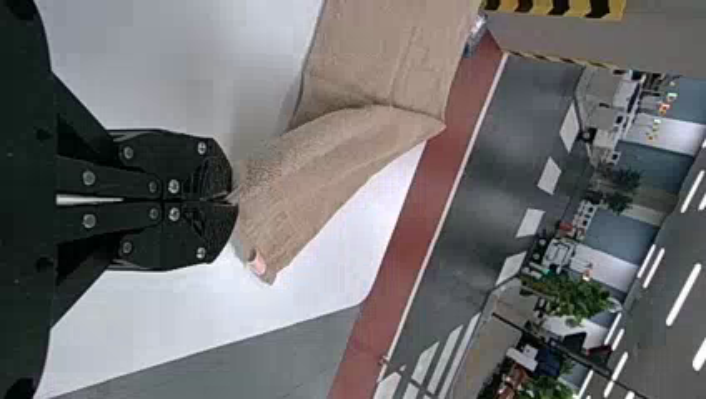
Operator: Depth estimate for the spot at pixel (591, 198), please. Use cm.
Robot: The spot at pixel (591, 198) sits about 1323.8 cm away.
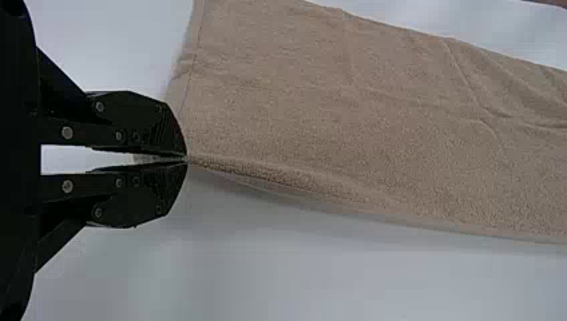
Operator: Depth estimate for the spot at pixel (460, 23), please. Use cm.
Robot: The spot at pixel (460, 23) sits about 56.8 cm away.
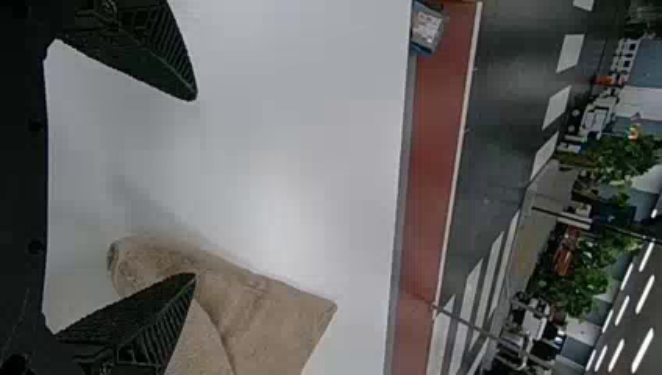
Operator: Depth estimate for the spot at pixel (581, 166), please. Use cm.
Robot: The spot at pixel (581, 166) sits about 724.3 cm away.
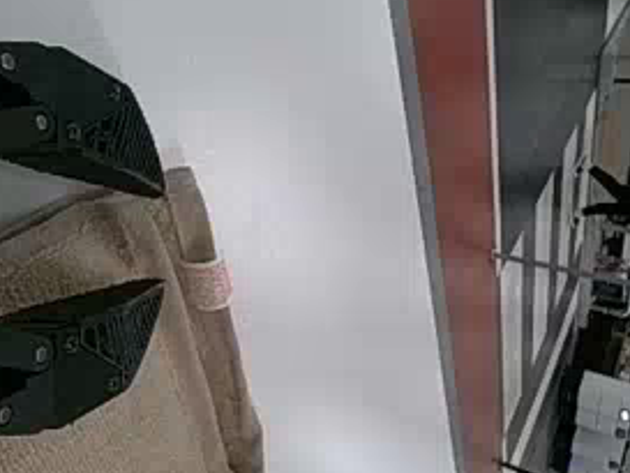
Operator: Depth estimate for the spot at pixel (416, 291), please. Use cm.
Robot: The spot at pixel (416, 291) sits about 47.2 cm away.
